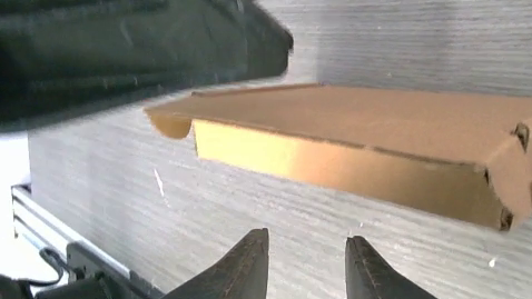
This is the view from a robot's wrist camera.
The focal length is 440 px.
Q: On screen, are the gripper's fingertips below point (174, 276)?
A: no
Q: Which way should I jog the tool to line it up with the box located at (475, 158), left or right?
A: right
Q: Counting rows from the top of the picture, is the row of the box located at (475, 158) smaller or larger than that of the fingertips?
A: smaller
